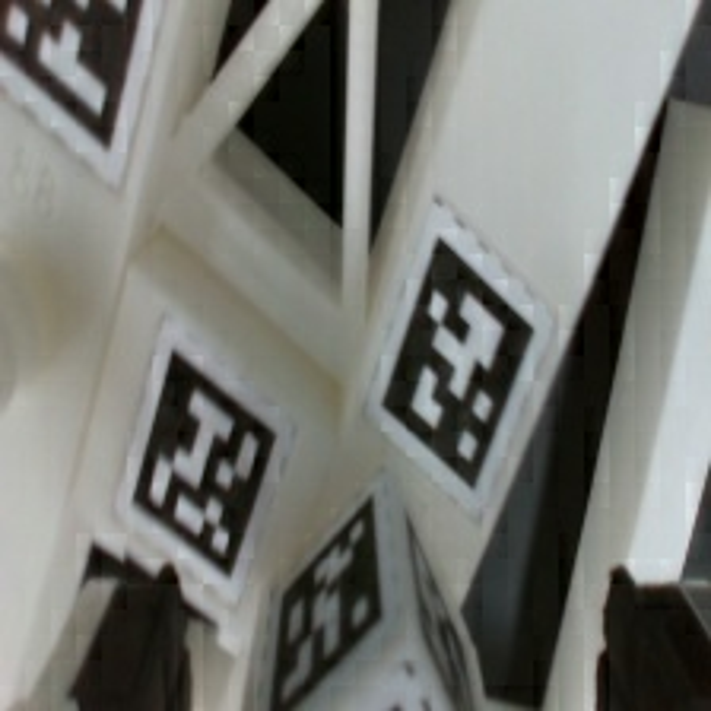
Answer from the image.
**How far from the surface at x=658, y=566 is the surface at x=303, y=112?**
15.6 cm

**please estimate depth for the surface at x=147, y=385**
8.7 cm

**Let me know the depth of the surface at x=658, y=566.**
18.0 cm

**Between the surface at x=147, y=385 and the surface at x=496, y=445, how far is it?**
6.3 cm

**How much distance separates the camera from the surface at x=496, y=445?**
9.2 cm

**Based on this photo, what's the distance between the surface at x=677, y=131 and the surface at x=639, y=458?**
6.6 cm

